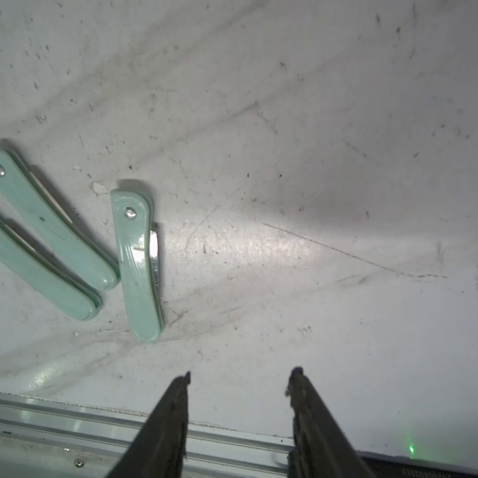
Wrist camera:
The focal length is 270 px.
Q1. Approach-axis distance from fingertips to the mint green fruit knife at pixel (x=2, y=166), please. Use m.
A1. The mint green fruit knife at pixel (x=2, y=166) is 0.085 m ahead.

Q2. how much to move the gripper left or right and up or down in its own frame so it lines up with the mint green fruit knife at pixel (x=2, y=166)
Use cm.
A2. In the tool frame, pointing the fingers straight at the mint green fruit knife at pixel (x=2, y=166) calls for a shift of 13.3 cm to the left and 5.5 cm up.

